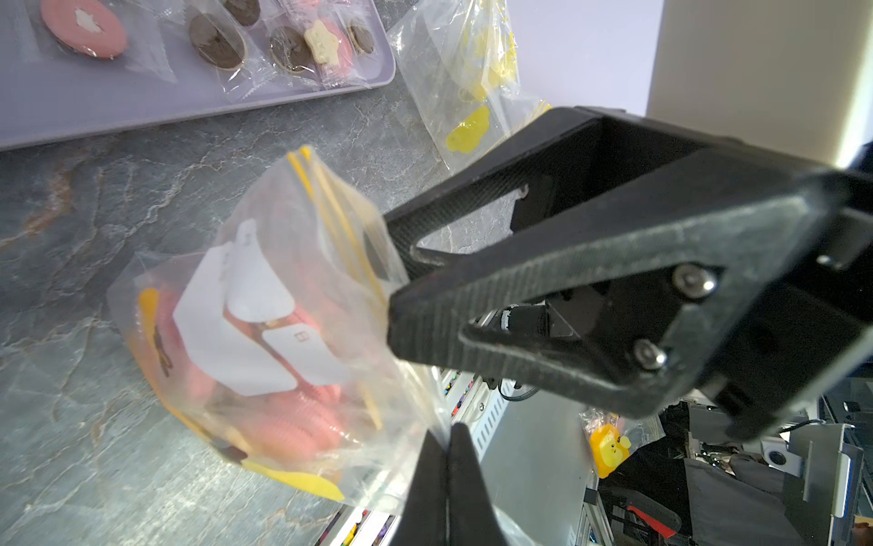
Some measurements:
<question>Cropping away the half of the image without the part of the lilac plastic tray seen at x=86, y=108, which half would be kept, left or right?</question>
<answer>left</answer>
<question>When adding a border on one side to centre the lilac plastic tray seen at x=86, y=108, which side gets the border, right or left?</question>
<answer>left</answer>
